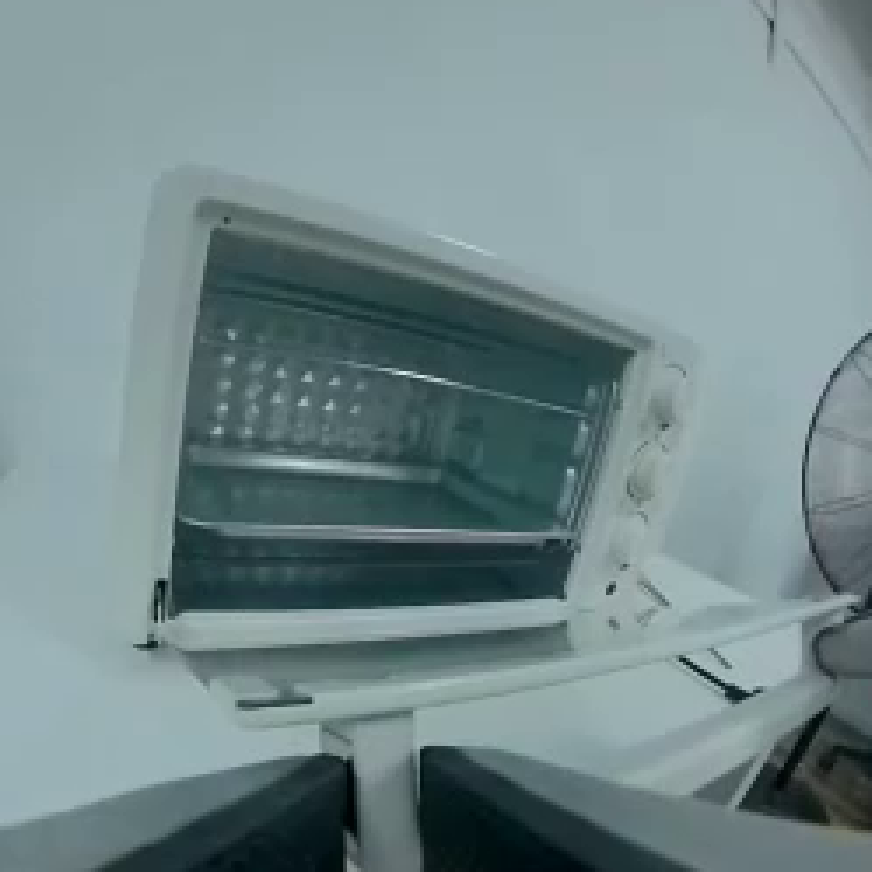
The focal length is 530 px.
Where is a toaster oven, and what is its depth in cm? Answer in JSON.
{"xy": [372, 432], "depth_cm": 56.8}
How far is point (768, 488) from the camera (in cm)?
149.6
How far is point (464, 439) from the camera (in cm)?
56.1
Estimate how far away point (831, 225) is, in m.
1.298
